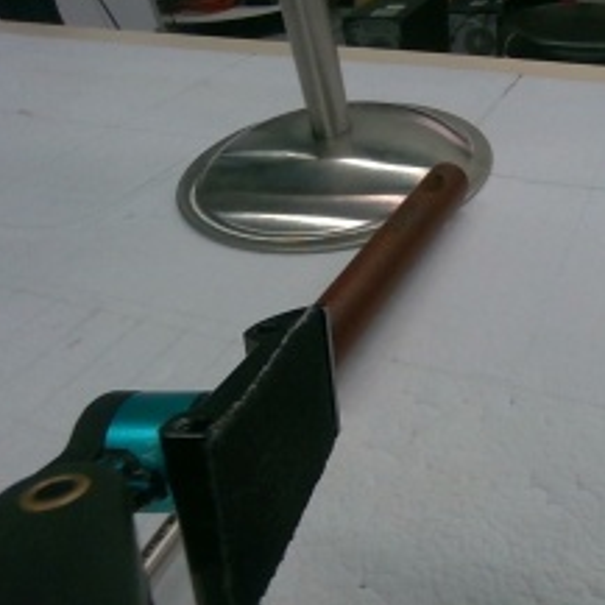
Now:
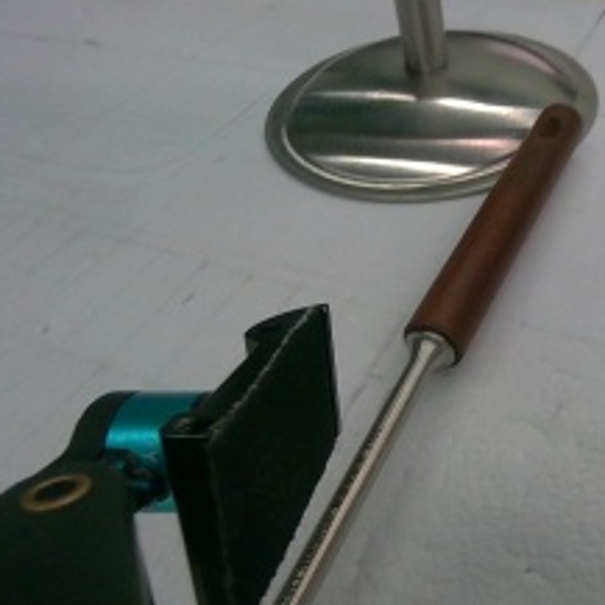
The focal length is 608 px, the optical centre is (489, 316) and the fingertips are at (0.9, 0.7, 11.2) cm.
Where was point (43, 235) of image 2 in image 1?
out of view
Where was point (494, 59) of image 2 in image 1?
[397, 125]
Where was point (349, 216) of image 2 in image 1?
[245, 266]
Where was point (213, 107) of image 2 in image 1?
[131, 170]
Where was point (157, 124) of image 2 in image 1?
[74, 185]
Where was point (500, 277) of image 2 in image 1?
[371, 315]
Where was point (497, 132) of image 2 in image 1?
[392, 189]
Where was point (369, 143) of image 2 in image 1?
[270, 200]
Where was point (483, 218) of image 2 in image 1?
[359, 262]
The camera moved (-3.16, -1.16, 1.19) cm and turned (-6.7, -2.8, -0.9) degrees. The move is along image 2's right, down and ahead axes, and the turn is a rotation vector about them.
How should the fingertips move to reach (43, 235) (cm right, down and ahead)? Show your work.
Same point in image 1: out of view, so can't triangulate
Estimated depth ≈ 22.6 cm
Right of the camera ≈ -16.8 cm
Down from the camera ≈ -3.1 cm
Offset = (right, down, depth) − fingertips = (-16.8, -3.1, 22.6) − (0.9, 0.7, 11.2) = (-17.7, -3.8, 11.4) cm
Would closing now pinch that exact spot? no
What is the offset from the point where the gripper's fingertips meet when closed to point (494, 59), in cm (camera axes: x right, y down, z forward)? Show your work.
Same point in image 1: (397, 125)
Lens distortion: small
Without the rotation = (397, 125) rotated by (6.7, 2.8, 0.9) degrees = (427, 44)
Disparity in x = 427 − 494 = -67 px
Pixels from centre = 427 − 489 = -62 px
Depth = (focal length × move right − pixels from centre × move ahead) ÷ disparity = (608 × (-3.16) − (-62) × 1.19) ÷ (-67) = (-1921.28 − (-73.78)) ÷ (-67) = -1847.5 ÷ (-67) = 27.6 cm
Right of the camera = (x − centre x) × depth ÷ focal length = (494 − 489) × 27.6 ÷ 608 = 0.2 cm
Down from the camera = (y − centre y) × depth ÷ focal length = (59 − 316) × 27.6 ÷ 608 = -11.7 cm
Offset = (right, down, depth) − fingertips = (0.2, -11.7, 27.6) − (0.9, 0.7, 11.2) = (-0.7, -12.4, 16.4) cm
Would closing now pinch that exact spot? no
